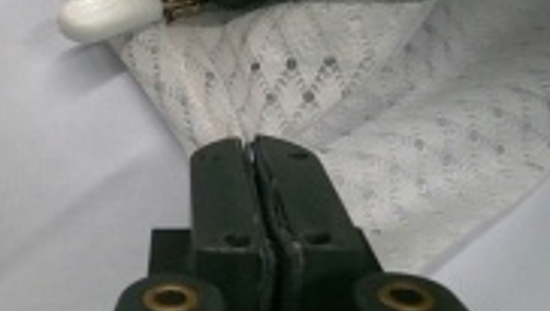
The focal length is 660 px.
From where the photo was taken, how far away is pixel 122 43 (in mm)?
121

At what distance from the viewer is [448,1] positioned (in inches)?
5.52

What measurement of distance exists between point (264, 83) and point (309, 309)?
47 millimetres

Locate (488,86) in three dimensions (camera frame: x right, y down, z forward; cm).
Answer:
(4.1, -1.3, 13.4)

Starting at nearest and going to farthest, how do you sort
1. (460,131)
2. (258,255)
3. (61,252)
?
(258,255) < (61,252) < (460,131)

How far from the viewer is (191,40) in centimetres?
11.9

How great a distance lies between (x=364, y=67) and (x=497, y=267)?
42 millimetres

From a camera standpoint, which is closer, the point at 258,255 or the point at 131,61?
the point at 258,255

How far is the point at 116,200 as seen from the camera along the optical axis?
0.111m

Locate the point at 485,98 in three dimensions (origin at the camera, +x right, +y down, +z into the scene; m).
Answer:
(0.039, -0.011, 0.132)

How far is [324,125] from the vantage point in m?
0.111

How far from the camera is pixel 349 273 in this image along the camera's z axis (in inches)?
2.84

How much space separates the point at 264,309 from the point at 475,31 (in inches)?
3.66

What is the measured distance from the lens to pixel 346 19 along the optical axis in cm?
12.0

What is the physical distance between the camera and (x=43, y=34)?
0.124 m

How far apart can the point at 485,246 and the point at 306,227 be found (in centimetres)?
6.0

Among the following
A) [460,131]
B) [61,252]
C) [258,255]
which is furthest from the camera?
[460,131]

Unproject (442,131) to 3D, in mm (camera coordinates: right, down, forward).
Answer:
(30, -4, 126)

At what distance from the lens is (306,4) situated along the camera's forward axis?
12.0 centimetres

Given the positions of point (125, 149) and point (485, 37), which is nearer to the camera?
point (125, 149)

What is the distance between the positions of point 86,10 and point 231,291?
6.4 cm

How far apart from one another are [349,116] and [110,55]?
0.155 feet

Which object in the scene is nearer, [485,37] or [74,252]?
[74,252]
